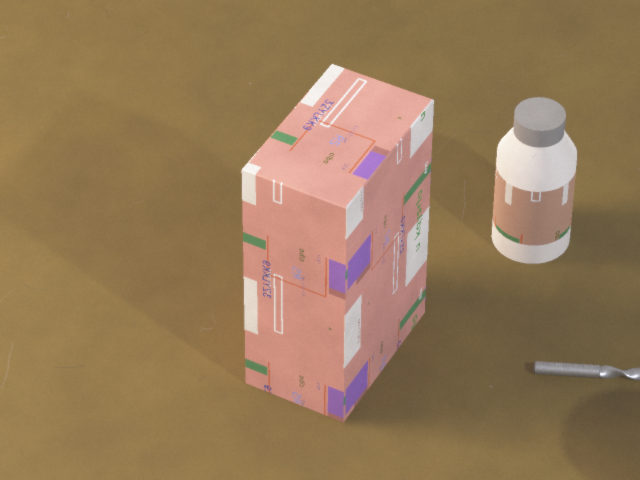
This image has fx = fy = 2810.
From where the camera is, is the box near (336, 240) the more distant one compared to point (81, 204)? No.
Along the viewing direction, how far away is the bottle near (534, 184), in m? Approx. 1.64 m.
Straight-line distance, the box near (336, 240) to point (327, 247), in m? Approx. 0.01 m.
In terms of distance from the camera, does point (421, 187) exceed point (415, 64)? No.
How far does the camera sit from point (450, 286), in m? Approx. 1.67 m.
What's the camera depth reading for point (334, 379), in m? Approx. 1.57 m.
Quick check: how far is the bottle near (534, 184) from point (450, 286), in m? Approx. 0.08 m.
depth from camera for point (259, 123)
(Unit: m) Approx. 1.78 m.
